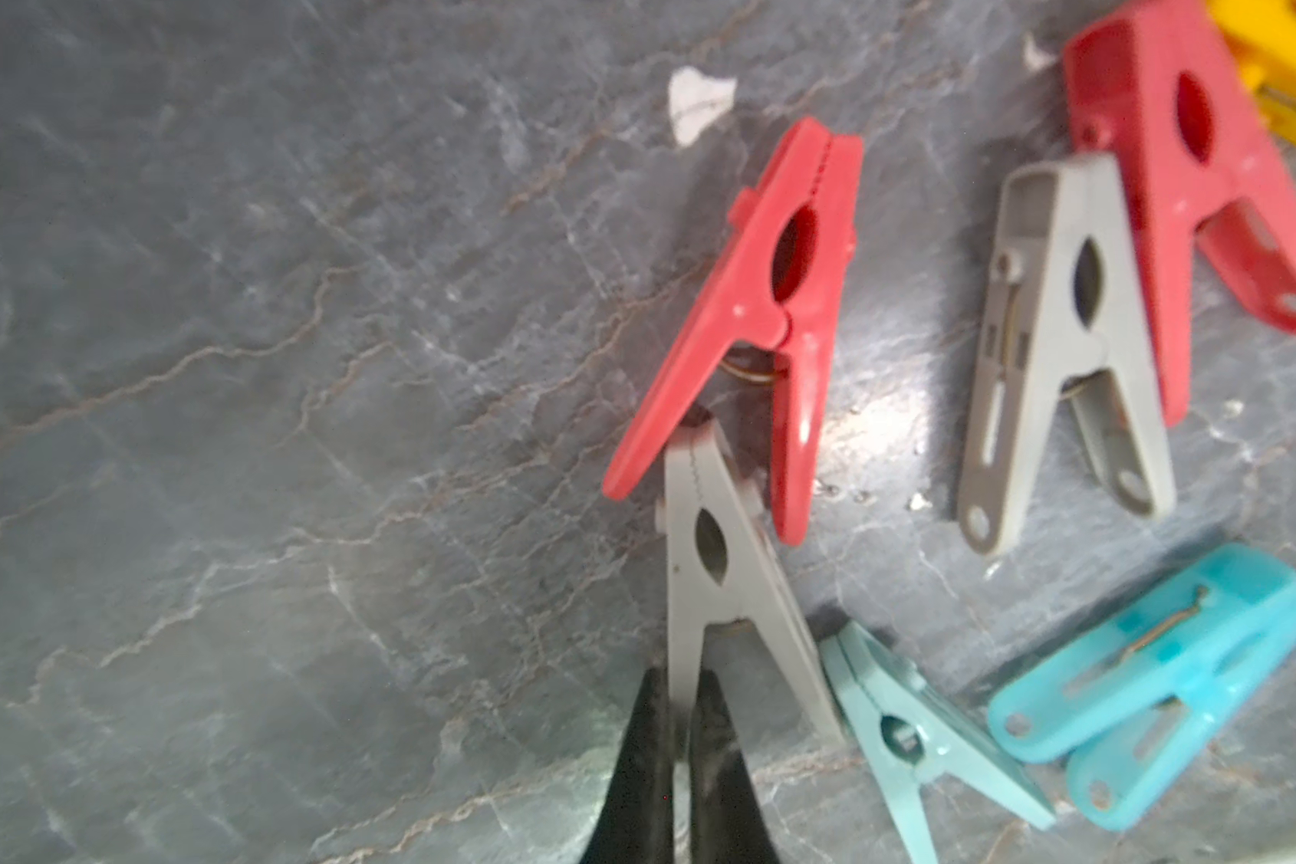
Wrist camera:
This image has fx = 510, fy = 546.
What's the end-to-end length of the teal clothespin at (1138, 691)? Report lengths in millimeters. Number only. 49
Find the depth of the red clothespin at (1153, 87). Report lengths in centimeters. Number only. 6.4
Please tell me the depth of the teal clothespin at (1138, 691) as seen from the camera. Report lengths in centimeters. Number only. 8.9
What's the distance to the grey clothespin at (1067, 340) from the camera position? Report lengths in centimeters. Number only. 7.1
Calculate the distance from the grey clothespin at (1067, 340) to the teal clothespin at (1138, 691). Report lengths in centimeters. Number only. 6.4
